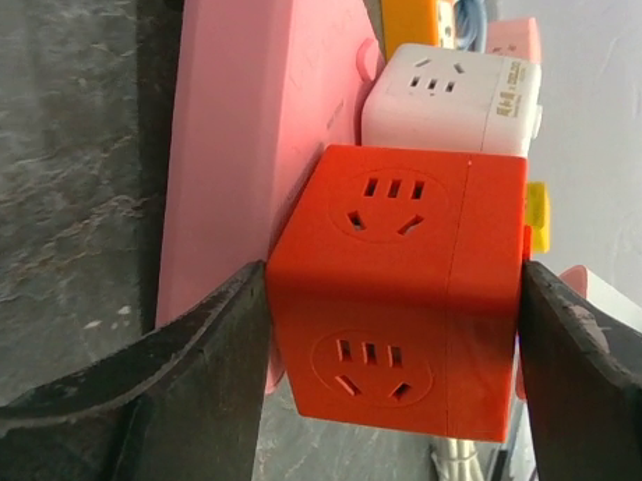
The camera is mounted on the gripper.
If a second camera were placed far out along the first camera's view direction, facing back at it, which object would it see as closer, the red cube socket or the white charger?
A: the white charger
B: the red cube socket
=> A
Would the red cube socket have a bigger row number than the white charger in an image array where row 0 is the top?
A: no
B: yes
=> B
